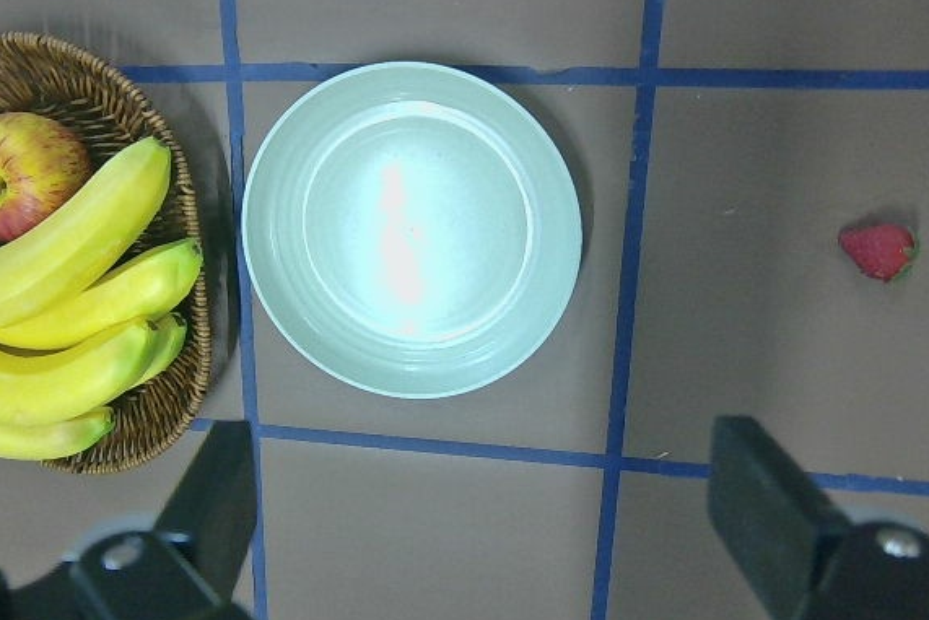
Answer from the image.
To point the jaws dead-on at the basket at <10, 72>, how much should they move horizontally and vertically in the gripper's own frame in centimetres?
26.5 cm left / 8.2 cm up
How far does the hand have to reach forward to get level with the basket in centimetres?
30.8 cm
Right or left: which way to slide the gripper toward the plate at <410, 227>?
left
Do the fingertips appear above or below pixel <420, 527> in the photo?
above
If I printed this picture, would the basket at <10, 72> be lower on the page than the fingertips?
no
